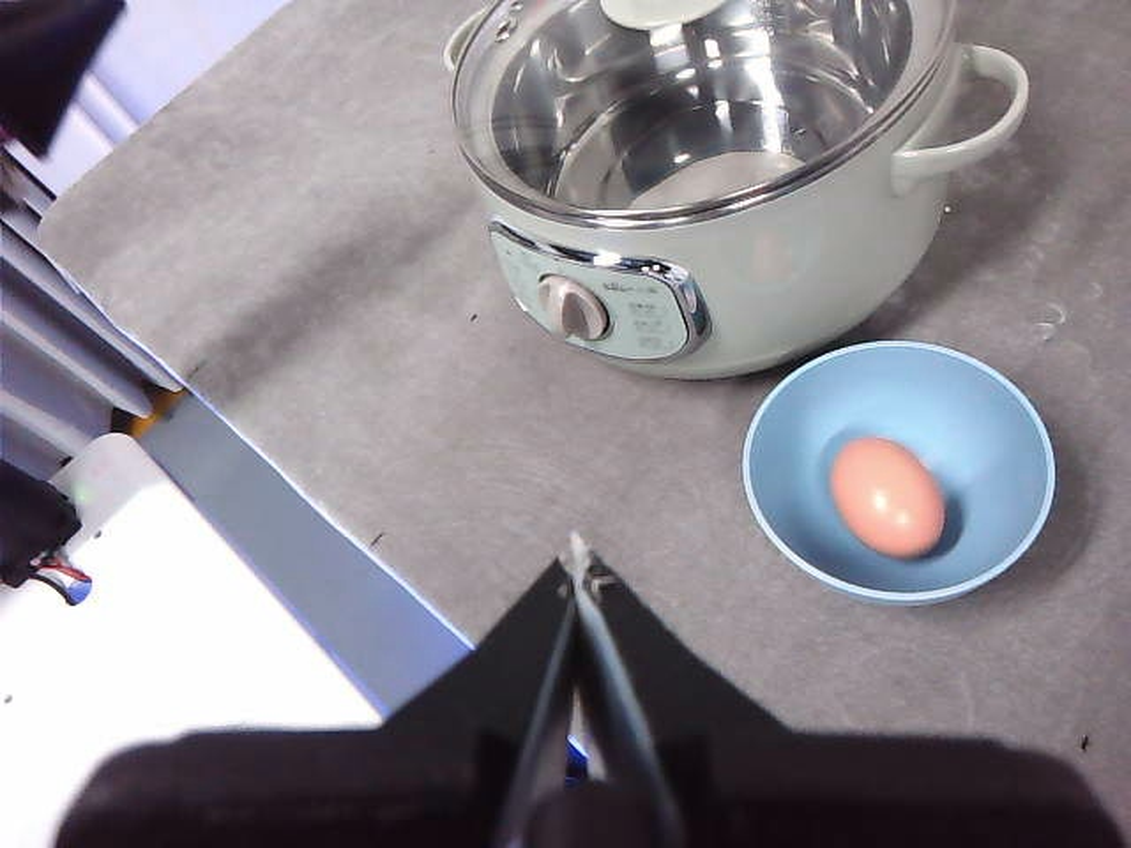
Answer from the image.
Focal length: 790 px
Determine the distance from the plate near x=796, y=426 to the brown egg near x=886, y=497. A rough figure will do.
approximately 5 cm
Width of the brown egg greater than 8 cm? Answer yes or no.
no
